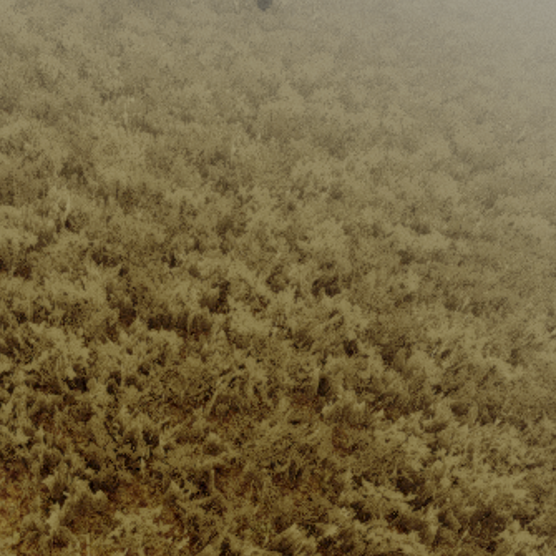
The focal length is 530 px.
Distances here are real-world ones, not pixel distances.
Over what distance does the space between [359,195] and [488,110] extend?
316 inches

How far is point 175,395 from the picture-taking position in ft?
16.1

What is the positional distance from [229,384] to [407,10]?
19.5m

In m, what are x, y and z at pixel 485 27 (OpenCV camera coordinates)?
(7.10, -8.53, 22.12)

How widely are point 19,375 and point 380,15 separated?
60.6 ft

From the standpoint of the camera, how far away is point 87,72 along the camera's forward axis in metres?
10.1

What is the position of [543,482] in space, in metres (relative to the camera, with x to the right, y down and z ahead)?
(2.53, 2.00, 5.23)

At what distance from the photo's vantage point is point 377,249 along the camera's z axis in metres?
8.00

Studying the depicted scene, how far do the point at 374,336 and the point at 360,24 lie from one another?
13711 millimetres

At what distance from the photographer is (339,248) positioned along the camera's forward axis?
281 inches

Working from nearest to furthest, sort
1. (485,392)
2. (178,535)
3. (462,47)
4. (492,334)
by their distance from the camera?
(178,535), (485,392), (492,334), (462,47)

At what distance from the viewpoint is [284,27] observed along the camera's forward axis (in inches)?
621

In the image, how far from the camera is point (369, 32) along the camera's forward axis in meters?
17.5

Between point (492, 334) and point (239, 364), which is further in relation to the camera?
point (492, 334)

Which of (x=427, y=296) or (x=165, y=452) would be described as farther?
(x=427, y=296)

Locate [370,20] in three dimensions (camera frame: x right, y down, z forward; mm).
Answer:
(2624, -7549, 18486)

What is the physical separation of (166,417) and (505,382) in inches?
151

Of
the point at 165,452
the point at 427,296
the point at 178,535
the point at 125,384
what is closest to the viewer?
the point at 178,535

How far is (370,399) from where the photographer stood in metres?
5.52

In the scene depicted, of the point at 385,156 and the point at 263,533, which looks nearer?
the point at 263,533

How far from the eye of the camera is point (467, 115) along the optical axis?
13979mm

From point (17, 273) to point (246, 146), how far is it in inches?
188

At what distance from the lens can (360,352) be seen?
5929mm
